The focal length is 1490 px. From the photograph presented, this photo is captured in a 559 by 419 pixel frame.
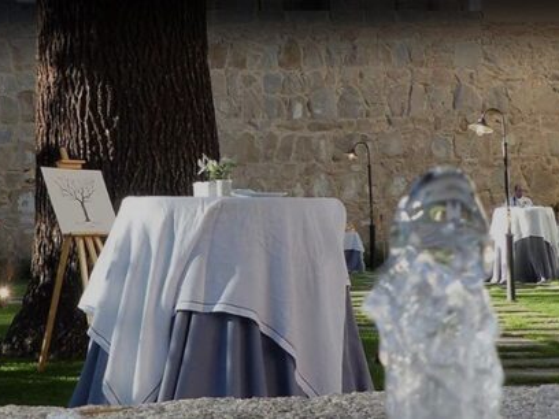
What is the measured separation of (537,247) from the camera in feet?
41.9

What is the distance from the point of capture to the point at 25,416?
2.89 m

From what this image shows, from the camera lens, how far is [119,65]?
6.12m

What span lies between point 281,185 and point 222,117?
98cm

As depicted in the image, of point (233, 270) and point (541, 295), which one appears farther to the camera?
point (541, 295)

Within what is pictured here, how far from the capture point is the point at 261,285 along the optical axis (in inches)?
161

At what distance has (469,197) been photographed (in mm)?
1678

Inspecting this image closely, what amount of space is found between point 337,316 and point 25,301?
2.50 m

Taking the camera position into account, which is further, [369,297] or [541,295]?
[541,295]

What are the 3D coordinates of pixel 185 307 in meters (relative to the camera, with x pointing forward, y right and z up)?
(4.04, -0.26, -0.27)

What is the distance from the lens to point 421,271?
177 centimetres

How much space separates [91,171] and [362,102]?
10583mm

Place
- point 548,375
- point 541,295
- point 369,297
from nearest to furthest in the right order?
1. point 369,297
2. point 548,375
3. point 541,295

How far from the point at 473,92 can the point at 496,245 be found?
4.00m

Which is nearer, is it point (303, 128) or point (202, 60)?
point (202, 60)

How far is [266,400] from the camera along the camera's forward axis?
3.10 m

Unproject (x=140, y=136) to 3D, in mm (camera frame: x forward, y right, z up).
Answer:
(6135, -575, 303)

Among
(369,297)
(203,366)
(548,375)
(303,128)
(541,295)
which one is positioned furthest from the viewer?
(303,128)

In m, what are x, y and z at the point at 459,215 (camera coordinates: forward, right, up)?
(1.69, 0.20, -0.01)

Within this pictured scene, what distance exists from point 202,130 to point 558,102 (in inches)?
425

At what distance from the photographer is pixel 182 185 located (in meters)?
6.14

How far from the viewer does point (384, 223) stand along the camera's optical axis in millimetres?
16062

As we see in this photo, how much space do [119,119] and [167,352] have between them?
84.6 inches
